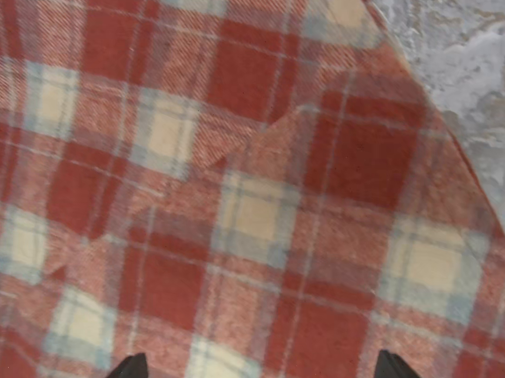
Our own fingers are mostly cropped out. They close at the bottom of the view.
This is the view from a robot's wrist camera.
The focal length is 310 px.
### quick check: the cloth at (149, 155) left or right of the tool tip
Left, I think.

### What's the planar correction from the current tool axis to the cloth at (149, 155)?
It's 7.4 cm left and 2.3 cm up.

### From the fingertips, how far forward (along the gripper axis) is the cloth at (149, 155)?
11.9 cm from the fingertips.

